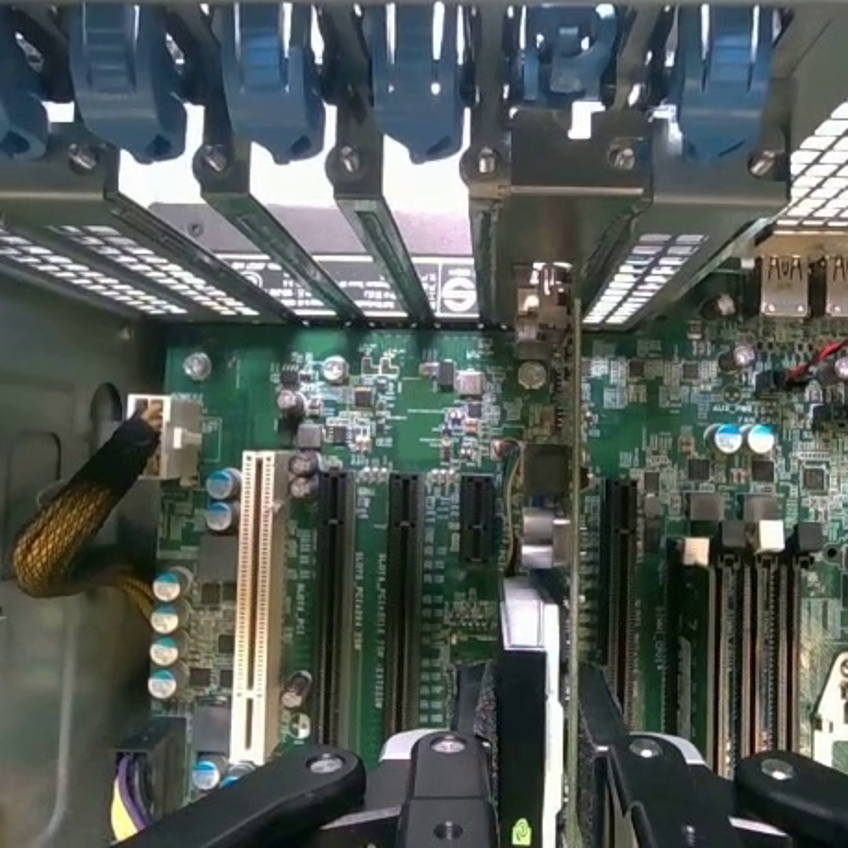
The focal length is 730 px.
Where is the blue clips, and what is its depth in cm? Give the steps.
Pixel: (419, 71)
Opposite edges: (372, 87), (460, 78)
Size in the image = sqrt((460 - 372)**2 + (87 - 78)**2) = 88 px
Real size ~ 1.2 cm
Distance from the camera = focal length * real size / size in the image = 730 * 1.2 / 88 = 10.0 cm
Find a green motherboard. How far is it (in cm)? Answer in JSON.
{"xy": [419, 423], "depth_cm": 21.7}
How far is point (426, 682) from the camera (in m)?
0.212
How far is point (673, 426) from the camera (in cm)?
21.4
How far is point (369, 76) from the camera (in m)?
0.102
